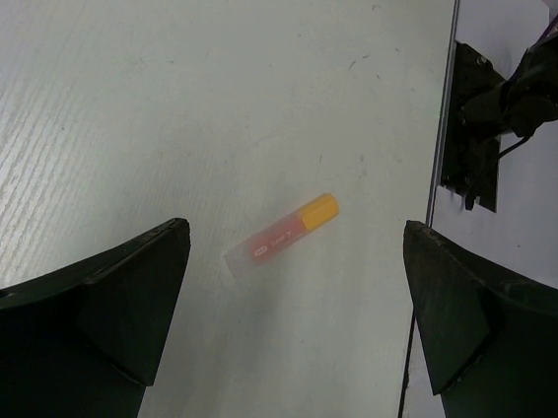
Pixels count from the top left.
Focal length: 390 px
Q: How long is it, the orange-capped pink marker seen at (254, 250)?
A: It comes to about 11 cm.
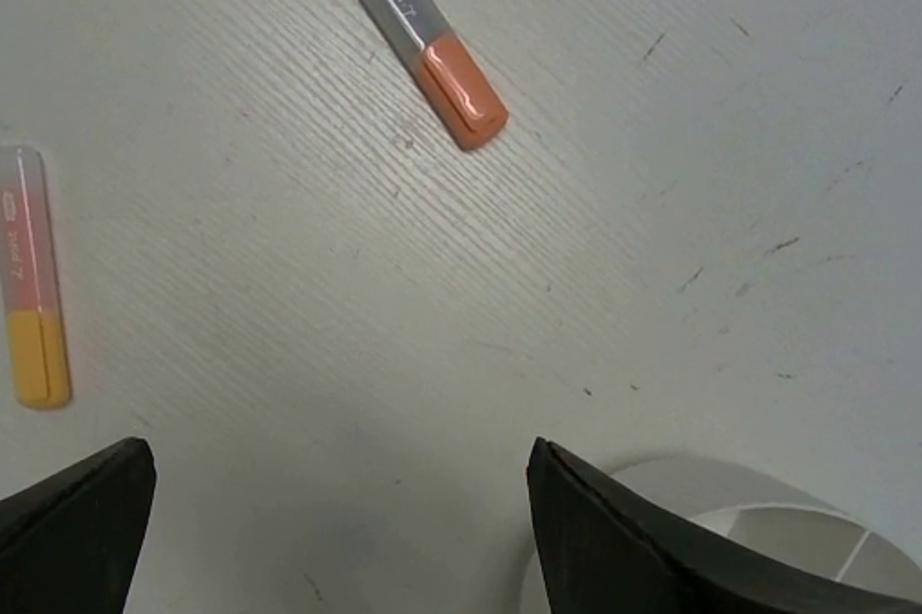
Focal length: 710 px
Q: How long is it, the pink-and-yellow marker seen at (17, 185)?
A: It comes to about 12 cm.
